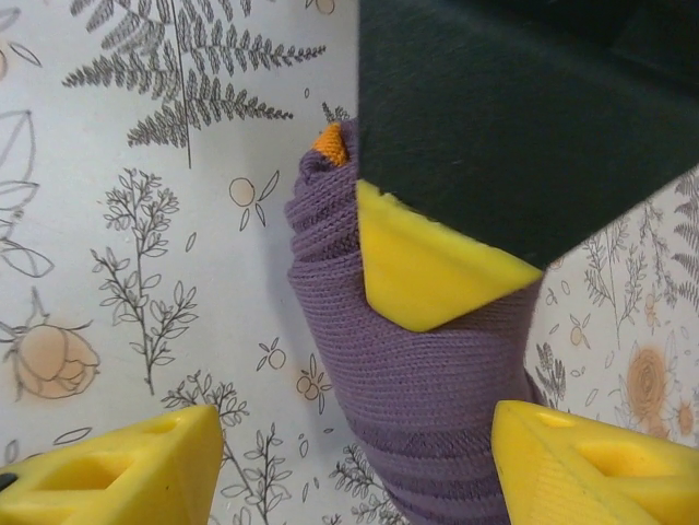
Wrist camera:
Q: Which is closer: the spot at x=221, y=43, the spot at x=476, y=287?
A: The spot at x=476, y=287.
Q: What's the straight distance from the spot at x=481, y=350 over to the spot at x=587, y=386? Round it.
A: Approximately 6 in.
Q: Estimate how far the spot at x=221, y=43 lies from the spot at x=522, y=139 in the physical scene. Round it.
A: Approximately 4 in.
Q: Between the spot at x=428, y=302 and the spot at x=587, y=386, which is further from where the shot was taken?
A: The spot at x=587, y=386.
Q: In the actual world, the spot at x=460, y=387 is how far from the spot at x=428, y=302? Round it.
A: Approximately 1 in.
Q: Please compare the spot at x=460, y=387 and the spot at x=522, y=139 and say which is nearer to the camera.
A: The spot at x=522, y=139.
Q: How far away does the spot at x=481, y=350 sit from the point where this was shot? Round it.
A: Approximately 4 in.
